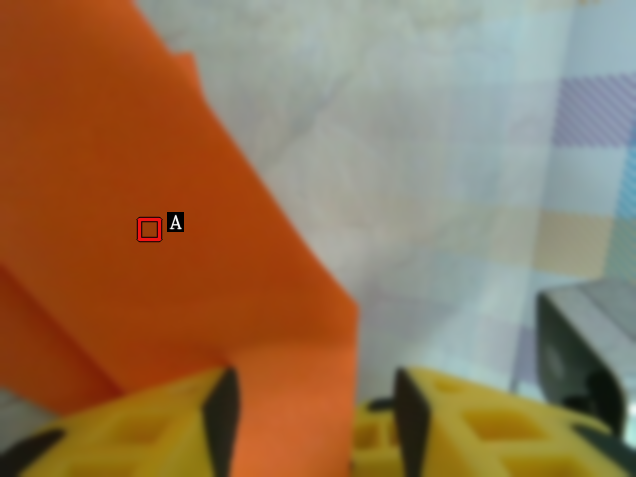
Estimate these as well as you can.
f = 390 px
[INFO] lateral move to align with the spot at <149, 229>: Left by 1.3 in
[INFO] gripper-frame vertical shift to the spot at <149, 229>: Up by 1.6 in
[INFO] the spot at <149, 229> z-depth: 3.1 in
